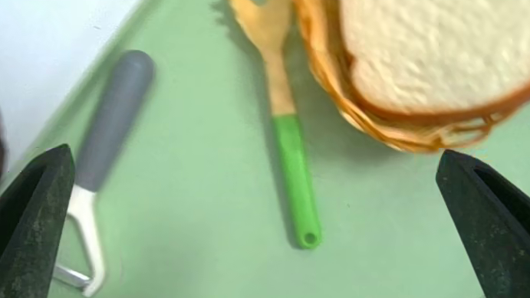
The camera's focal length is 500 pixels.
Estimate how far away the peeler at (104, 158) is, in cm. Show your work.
Actual span ≈ 14.3 cm
Opposite edges: (74, 286), (130, 50)
Span in the image = √((130 − 74)² + (286 − 50)²) = 243 px
Depth = focal length × actual span / span in the image = 500 × 14.3 / 243 = 29.4 cm
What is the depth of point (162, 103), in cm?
30.0
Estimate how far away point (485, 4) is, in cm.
22.3
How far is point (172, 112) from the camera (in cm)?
29.9
